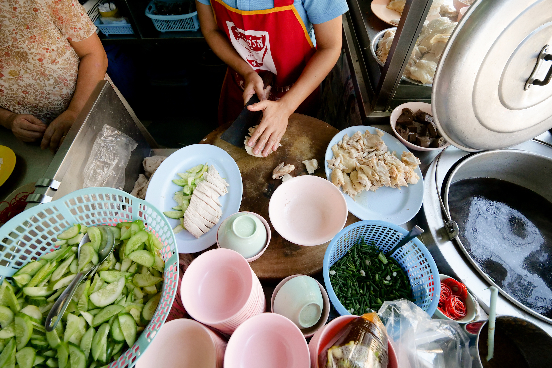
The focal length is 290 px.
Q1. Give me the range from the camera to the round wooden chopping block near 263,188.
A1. 69.1 centimeters

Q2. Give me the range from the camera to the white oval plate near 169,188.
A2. 68.3 centimeters

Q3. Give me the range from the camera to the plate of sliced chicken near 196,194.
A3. 64.3 centimeters

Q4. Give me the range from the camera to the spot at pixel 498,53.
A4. 48.6 centimeters

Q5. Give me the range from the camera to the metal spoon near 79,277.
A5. 43.7 centimeters

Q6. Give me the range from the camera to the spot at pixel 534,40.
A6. 48.6 centimeters

